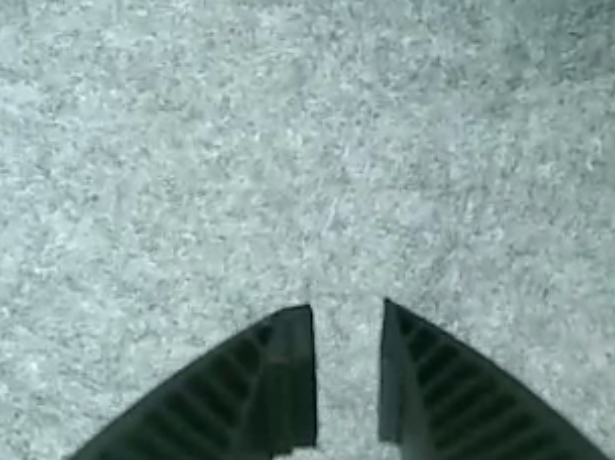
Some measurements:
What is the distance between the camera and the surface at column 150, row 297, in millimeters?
248 millimeters
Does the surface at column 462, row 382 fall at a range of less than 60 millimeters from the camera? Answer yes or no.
No
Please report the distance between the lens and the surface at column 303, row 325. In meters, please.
0.131 meters
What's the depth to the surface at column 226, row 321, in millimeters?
246 millimeters
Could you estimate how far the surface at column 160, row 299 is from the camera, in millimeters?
248 millimeters
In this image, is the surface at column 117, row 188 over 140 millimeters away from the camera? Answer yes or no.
Yes
